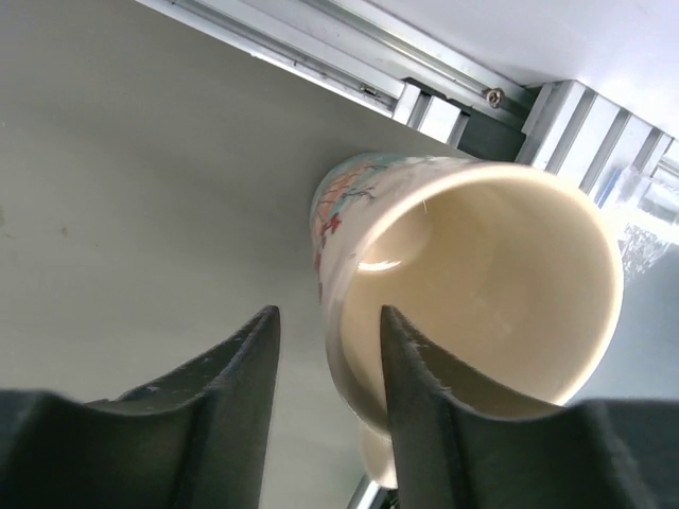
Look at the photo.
How far is pixel (358, 135) from me, looking through this camera in cm?
Estimated at 23.6 centimeters.
In this picture, how far from the camera is pixel (674, 333) in cm?
33.1 centimeters or so.
Give me the range from the camera to pixel (41, 143). Answer in cm.
Roughly 20.6 centimeters from the viewpoint.
How far away does pixel (450, 263) sit from the point where this was shot in cm?
Roughly 21.9 centimeters.
